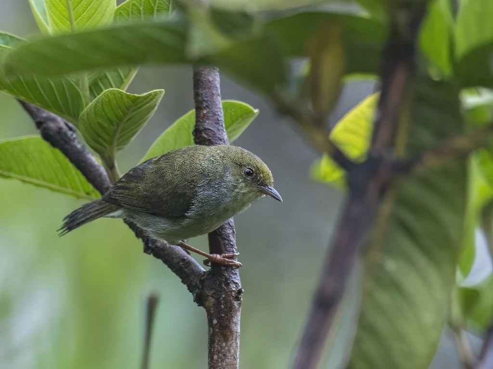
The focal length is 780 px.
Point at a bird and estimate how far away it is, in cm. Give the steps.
Pixel: (184, 194)
Edges: (64, 220), (271, 176)
Size in the image = sqrt((271 - 64)^2 + (220 - 176)^2) = 212 px
Real size: about 9.3 cm
Distance from the camera = focal length * real size / size in the image = 780 * 9.3 / 212 = 34.2 cm
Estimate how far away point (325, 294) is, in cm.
12.3
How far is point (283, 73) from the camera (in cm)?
13.5
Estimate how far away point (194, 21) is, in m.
0.132
